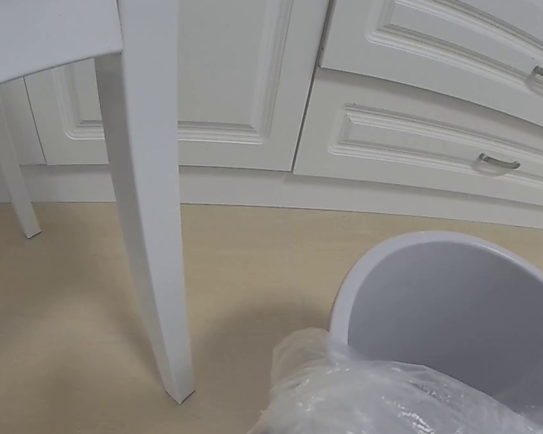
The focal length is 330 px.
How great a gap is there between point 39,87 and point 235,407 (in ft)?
1.615

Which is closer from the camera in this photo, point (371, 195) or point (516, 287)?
point (516, 287)

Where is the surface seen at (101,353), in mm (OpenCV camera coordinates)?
(-205, 159, 352)

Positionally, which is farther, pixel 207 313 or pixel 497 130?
pixel 497 130

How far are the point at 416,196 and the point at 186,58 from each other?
479mm

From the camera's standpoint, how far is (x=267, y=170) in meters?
0.555

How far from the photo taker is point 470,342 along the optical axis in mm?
270

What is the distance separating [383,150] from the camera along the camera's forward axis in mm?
550

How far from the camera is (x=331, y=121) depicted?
50.2cm

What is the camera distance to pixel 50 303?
389mm

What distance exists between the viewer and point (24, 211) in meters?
0.446

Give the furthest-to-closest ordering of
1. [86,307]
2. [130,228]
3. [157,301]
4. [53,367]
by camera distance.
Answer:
1. [86,307]
2. [53,367]
3. [157,301]
4. [130,228]

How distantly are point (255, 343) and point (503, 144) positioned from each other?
569 millimetres

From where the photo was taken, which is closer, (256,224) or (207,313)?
(207,313)

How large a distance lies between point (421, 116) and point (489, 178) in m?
0.235

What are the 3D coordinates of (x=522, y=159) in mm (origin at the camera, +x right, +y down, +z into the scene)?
(499, -131, 575)

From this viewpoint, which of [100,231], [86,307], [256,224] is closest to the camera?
[86,307]

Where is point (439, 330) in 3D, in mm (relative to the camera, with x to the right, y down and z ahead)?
(159, 103, 282)

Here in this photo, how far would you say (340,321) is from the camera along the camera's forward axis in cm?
16.3

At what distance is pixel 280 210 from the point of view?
612 millimetres

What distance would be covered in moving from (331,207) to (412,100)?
241 mm

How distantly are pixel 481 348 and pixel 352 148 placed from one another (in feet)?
1.200

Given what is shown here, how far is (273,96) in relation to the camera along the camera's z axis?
18.35 inches
